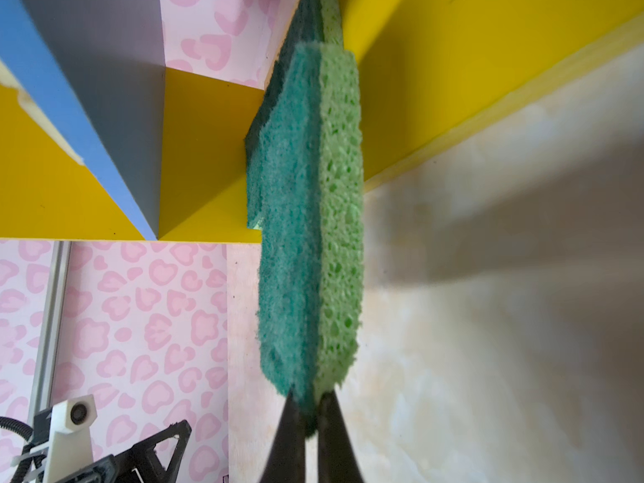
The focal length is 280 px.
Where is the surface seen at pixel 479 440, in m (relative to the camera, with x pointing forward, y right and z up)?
(0.108, 0.058, -0.069)

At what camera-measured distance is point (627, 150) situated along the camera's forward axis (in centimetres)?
7.4

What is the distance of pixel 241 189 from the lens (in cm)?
35.0

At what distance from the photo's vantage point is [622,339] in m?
0.074

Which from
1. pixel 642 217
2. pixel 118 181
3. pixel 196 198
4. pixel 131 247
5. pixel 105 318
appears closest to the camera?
pixel 642 217

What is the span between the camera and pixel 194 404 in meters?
0.724

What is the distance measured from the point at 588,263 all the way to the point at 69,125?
161 millimetres

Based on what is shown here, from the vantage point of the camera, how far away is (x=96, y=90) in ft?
0.303

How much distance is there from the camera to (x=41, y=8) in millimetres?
58

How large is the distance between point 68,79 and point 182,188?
266 millimetres

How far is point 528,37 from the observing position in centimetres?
8.4

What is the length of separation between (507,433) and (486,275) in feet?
0.164

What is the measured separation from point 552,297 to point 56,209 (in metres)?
0.381

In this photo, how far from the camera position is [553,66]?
79mm

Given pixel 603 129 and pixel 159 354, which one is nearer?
pixel 603 129

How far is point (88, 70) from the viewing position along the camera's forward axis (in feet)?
0.280

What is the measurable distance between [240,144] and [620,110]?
1.137ft

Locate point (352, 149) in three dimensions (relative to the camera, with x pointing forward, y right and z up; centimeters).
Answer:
(8.8, 0.9, 2.7)

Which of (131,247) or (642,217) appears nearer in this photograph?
(642,217)

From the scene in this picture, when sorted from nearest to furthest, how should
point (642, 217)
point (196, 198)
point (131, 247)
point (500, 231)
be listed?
point (642, 217)
point (500, 231)
point (196, 198)
point (131, 247)

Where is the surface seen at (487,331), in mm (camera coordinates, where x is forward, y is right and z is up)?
(106, 60, -31)

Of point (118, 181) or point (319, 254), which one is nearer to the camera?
point (319, 254)

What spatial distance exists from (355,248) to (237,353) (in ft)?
1.856
